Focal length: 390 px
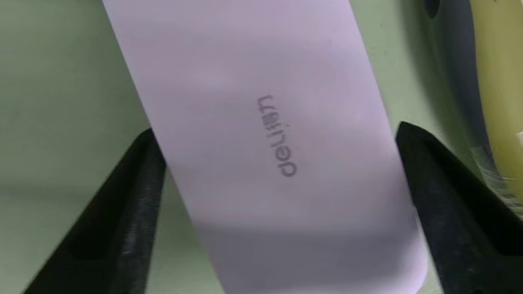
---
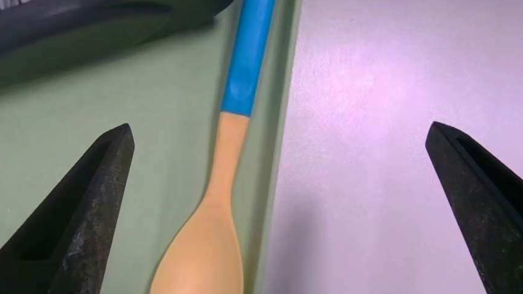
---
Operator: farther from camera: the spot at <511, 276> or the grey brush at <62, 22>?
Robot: the grey brush at <62, 22>
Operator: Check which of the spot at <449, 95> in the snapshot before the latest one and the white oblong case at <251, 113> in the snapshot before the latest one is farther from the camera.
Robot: the spot at <449, 95> in the snapshot before the latest one
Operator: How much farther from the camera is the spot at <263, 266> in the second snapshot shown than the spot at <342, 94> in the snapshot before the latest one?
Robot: 0.092 m
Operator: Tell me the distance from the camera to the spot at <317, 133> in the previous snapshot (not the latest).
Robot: around 0.099 m
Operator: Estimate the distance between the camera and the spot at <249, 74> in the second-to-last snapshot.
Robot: around 0.096 m
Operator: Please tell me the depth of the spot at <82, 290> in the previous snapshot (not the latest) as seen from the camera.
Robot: around 0.066 m
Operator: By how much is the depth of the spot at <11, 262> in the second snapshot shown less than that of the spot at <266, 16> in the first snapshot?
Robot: 0.024 m
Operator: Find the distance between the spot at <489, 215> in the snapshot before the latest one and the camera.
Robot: around 0.082 m
